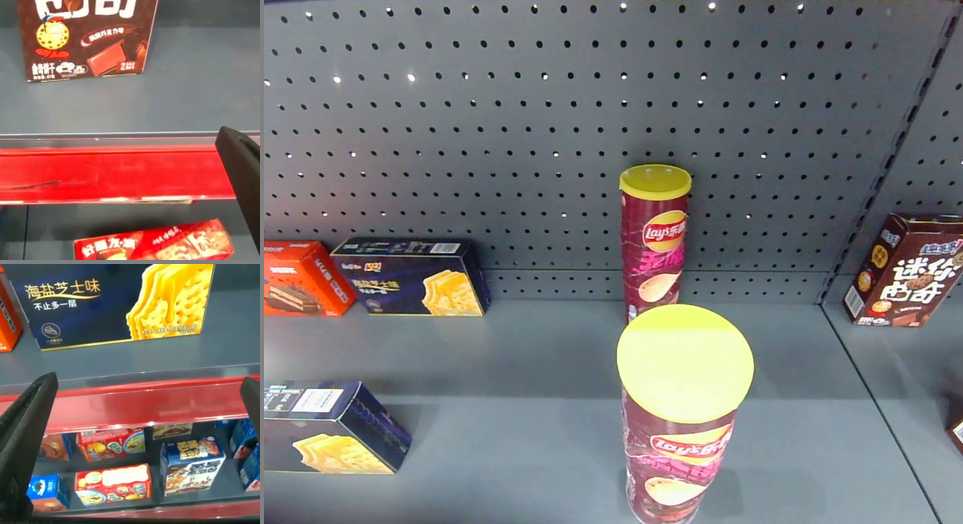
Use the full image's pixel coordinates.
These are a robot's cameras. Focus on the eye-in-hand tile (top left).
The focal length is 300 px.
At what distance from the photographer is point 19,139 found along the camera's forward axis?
0.640ft

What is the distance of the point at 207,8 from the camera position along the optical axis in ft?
1.101

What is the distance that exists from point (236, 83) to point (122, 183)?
0.127 m

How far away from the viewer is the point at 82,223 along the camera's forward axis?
0.585m

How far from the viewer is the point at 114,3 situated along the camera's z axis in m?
0.202

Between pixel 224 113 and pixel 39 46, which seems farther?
pixel 224 113

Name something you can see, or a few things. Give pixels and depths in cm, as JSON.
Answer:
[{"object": "red box", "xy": [153, 255], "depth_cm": 46.5}, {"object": "brown cookie box", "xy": [87, 25], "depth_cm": 20.7}, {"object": "red strip", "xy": [84, 171], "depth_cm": 20.8}]

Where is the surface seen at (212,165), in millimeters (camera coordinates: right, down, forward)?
(58, 26, 227)

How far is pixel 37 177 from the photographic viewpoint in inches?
7.98

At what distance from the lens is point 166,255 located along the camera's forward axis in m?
0.469

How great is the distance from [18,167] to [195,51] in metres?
0.186

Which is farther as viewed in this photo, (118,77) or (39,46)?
(118,77)

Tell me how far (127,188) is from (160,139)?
44 millimetres

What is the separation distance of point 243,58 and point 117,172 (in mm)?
160

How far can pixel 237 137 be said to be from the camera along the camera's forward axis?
0.121 meters

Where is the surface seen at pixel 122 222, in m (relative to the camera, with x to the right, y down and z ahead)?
(-0.016, 0.186, 0.597)

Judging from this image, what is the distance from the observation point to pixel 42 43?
20.7cm

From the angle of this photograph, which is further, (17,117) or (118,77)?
(118,77)
